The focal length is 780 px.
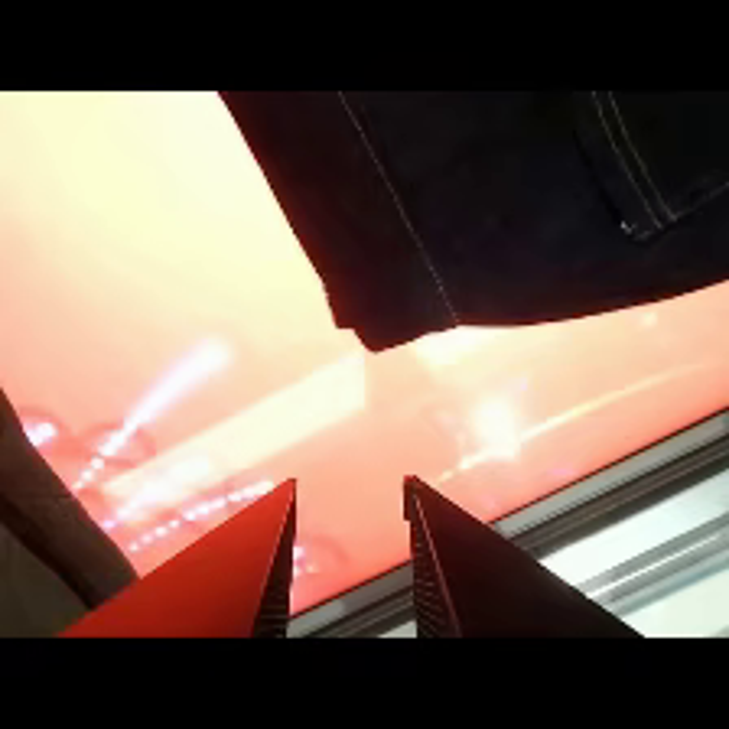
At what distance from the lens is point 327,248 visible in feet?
1.10

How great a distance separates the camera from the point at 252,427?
36.8 centimetres

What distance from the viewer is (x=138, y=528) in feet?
1.27

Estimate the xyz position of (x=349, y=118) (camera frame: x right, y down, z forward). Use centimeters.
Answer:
(0.4, -10.1, 30.5)

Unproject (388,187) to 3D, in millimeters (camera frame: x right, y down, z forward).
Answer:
(20, -78, 319)

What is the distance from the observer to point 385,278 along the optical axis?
0.34m

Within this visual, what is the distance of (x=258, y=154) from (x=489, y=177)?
9.5 centimetres

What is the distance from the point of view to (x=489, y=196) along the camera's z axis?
32.3 cm

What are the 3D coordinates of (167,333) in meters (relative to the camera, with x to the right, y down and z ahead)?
(-0.076, -0.019, 0.344)

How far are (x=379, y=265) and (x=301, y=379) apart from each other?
6.4 cm

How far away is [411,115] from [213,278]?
10.5 cm

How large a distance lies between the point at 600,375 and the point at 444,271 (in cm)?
9.5

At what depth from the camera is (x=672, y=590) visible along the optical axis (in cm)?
41.6

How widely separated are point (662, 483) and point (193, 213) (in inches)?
10.53

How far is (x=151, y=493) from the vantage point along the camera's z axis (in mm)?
379

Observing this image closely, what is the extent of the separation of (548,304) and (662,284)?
51 mm

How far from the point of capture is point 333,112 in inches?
11.93

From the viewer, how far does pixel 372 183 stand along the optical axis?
31.9cm
